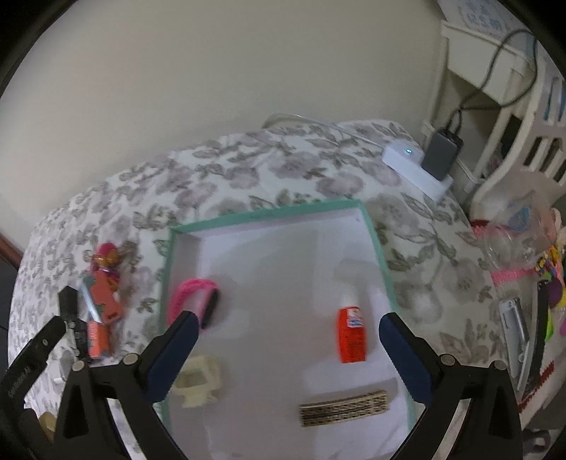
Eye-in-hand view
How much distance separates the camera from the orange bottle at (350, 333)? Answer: 7 inches
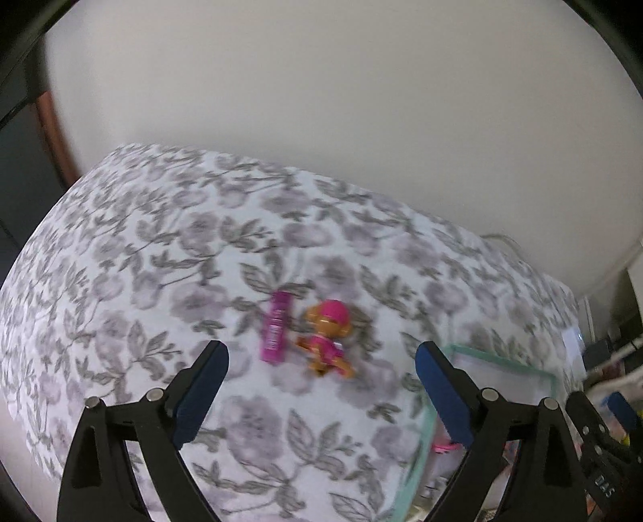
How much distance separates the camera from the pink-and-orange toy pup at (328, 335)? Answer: 9 inches
